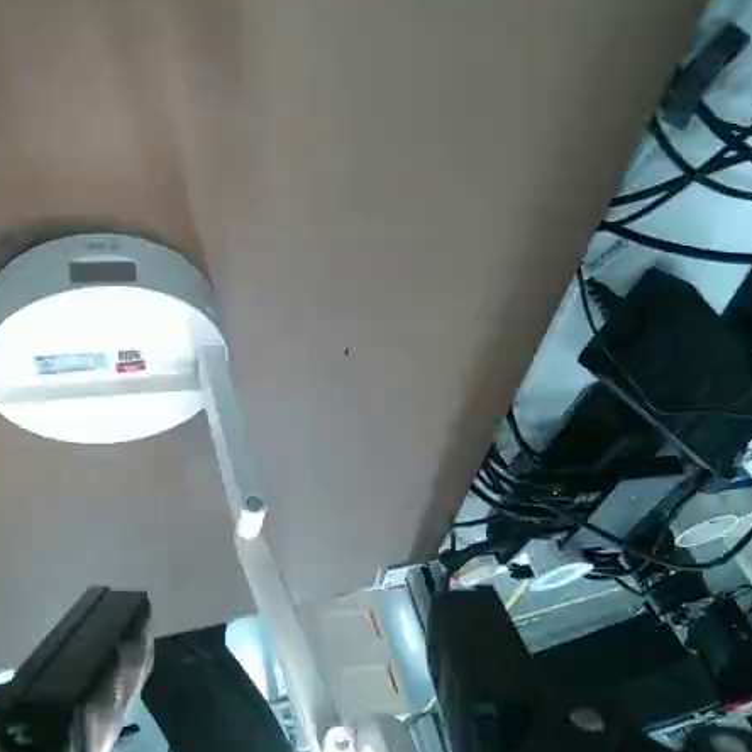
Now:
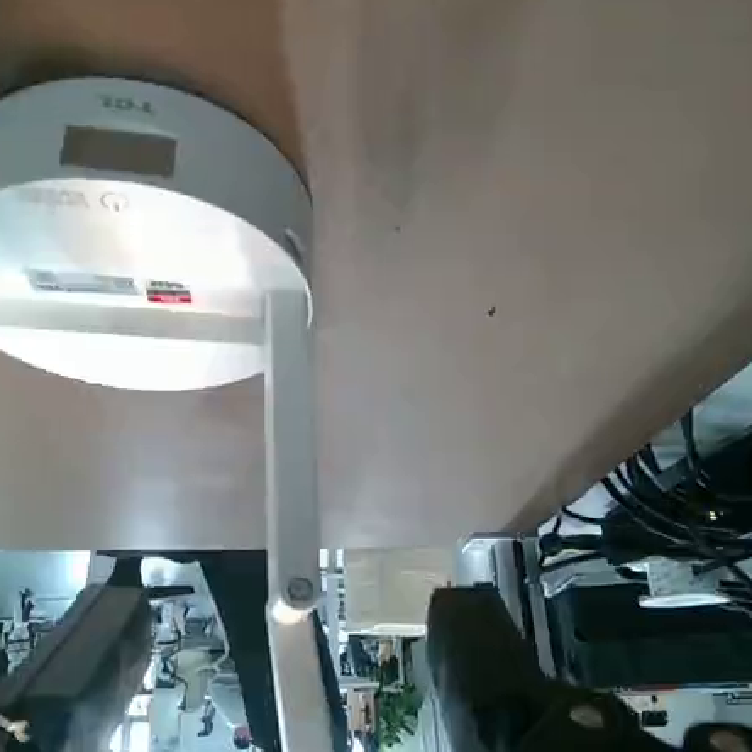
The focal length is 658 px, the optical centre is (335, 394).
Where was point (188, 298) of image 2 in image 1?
[144, 366]
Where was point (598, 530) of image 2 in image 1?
[484, 536]
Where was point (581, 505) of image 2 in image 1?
[463, 514]
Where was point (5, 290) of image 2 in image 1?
[23, 375]
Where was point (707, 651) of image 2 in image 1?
[650, 690]
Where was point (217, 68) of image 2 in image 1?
[151, 220]
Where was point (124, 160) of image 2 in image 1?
[107, 276]
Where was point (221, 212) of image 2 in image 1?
[167, 298]
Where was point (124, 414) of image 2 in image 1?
[85, 490]
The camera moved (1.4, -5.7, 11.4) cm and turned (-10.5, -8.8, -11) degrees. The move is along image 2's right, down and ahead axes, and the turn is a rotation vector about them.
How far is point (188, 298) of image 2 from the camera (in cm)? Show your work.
Match in image 1: (144, 366)
Lens distortion: small
Without the rotation = (144, 366) rotated by (10.5, 8.8, 11) degrees = (266, 220)
Disparity in x = 266 - 188 = 78 px
Pixels from centre = 266 - 335 = -69 px
Depth = (focal length * move right - pixels from centre * move ahead) / disparity = (658 * 1.4 - (-69) * 11.4) / 78 = (921.2 - (-786.6)) / 78 = 1707.8 / 78 = 21.9 cm
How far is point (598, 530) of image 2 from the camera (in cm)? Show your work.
Match in image 1: (484, 536)
Lens distortion: small
Without the rotation = (484, 536) rotated by (10.5, 8.8, 11) degrees = (570, 453)
Disparity in y = 453 - 530 = -77 px
Pixels from centre = 453 - 394 = 59 px
Depth = (focal length * move down - pixels from centre * move ahead) / disparity = (658 * (-5.7) - 59 * 11.4) / (-77) = (-3750.6 - 672.6) / (-77) = -4423.2 / (-77) = 57.4 cm
